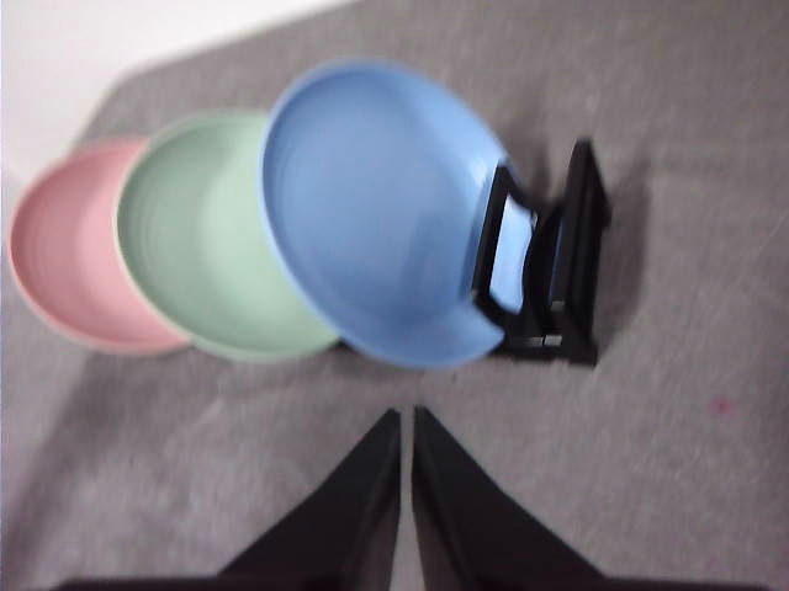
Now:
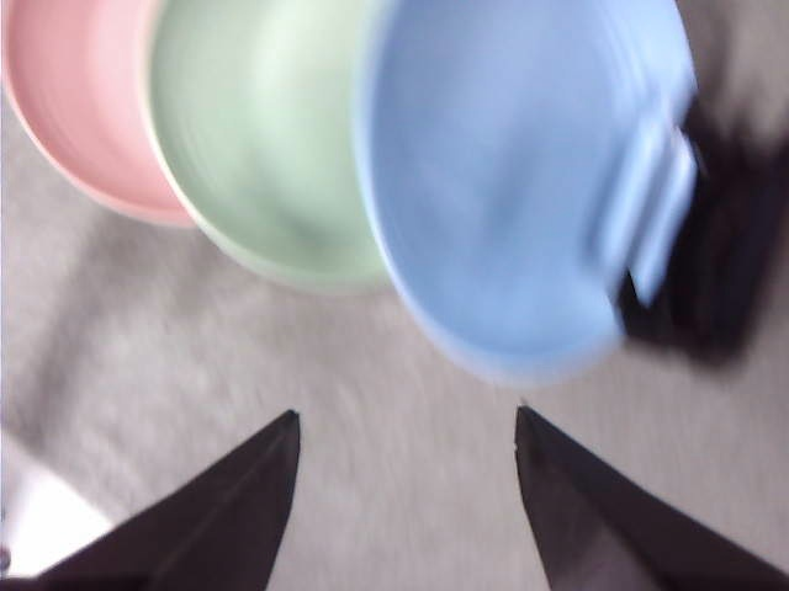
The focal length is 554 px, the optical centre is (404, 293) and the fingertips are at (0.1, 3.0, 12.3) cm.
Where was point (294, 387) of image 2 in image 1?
[247, 478]
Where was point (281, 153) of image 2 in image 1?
[230, 278]
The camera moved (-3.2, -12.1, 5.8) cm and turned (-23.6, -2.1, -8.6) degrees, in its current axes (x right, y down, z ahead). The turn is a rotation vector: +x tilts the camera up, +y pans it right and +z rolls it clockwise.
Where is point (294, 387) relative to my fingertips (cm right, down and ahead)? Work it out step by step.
Match in image 1: (247, 478)
Lens distortion: small
Without the rotation = (247, 478) rotated by (23.6, 2.1, 8.6) degrees = (267, 221)
Parallax in y = 221 - 387 = -166 px
Pixels from centre = 221 - 293 = -72 px
Depth = (focal length × move down - pixels from centre × move ahead) / parallax = (554 × (-12.1) - (-72) × 5.8) / (-166) = (-6703.4 - (-417.6)) / (-166) = -6285.8 / (-166) = 37.9 cm
Right of the camera = (x - centre x) × depth / focal length = (294 - 404) × 37.9 / 554 = -7.5 cm
Down from the camera = (y - centre y) × depth / focal length = (387 - 293) × 37.9 / 554 = 6.4 cm
Offset = (right, down, depth) - fingertips = (-7.5, 6.4, 37.9) - (0.1, 3.0, 12.3) = (-7.6, 3.4, 25.6) cm
Is that point where the fingertips would close? no
